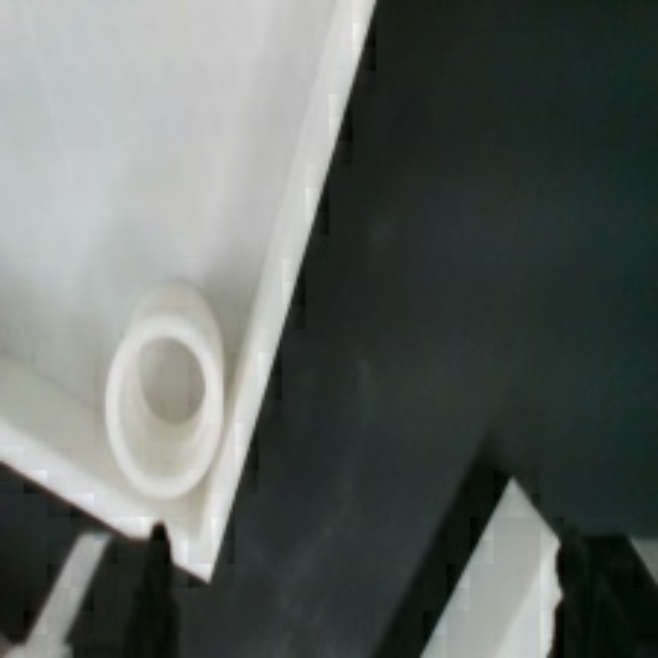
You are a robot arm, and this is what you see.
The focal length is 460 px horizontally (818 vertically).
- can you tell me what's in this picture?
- a close view of a flat white panel with raised edges and a round hollow post in its corner, lying on a dark surface with another white piece near the bottom right.
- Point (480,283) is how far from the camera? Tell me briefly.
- About 188 mm.
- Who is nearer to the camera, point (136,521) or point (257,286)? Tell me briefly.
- Point (136,521) is the nearer one.
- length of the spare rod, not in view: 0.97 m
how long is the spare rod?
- 0.97 m
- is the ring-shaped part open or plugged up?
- open, nothing in it
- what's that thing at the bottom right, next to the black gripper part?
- it's the end of a white, straight-edged block or bar.
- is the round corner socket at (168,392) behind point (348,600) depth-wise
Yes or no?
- no
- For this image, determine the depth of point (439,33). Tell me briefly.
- 170 mm from the camera.
